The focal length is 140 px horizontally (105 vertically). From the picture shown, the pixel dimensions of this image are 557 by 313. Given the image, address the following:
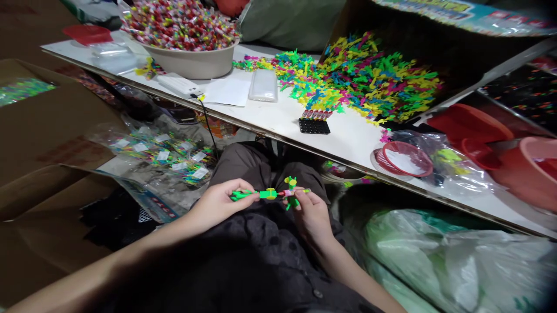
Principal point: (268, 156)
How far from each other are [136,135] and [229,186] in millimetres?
996

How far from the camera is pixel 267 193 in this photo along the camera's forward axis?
0.748 ft

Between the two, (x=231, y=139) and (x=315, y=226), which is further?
(x=231, y=139)

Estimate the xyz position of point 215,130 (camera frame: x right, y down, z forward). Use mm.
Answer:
(-380, -248, 972)

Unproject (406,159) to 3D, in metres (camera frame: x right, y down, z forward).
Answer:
(0.419, 0.009, 0.416)

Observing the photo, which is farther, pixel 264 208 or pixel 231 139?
pixel 231 139

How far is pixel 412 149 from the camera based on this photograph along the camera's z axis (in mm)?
404

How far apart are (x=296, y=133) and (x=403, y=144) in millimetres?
320

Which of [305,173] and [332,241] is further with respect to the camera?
[305,173]

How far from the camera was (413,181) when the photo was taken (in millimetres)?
395

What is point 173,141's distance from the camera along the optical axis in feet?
2.688

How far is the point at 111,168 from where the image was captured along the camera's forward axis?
85.1cm

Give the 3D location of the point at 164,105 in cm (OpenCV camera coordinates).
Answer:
(-67.5, -43.9, 87.7)

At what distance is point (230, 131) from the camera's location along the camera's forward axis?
1.013 m

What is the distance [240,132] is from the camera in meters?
1.073

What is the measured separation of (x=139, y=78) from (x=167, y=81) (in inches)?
5.34

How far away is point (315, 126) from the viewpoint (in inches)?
17.52

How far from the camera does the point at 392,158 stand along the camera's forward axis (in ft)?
1.337

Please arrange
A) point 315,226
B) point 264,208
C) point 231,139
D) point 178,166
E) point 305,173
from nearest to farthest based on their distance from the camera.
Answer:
point 315,226
point 264,208
point 305,173
point 178,166
point 231,139

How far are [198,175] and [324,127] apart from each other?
2.262ft

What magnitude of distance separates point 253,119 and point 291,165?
241 millimetres

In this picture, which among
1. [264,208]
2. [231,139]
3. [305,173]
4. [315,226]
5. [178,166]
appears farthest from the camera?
[231,139]

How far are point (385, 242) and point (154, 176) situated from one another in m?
1.208
